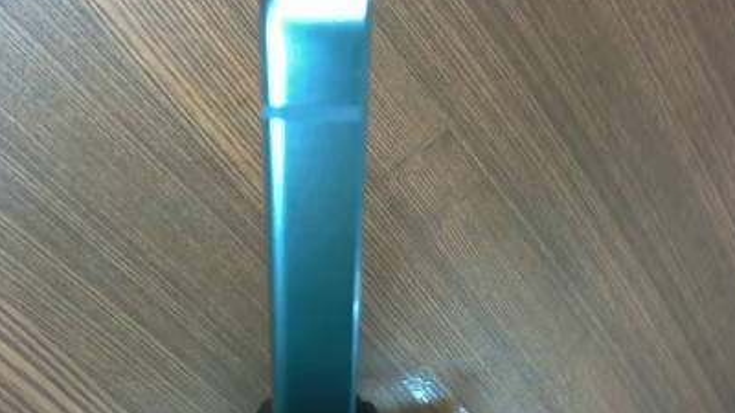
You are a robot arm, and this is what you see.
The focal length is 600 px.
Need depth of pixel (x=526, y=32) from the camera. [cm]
~32.0 cm
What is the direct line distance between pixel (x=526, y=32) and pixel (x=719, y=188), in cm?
~17.0 cm
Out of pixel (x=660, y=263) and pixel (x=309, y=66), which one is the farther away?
pixel (x=660, y=263)
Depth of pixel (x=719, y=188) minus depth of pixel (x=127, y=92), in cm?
~12.3 cm
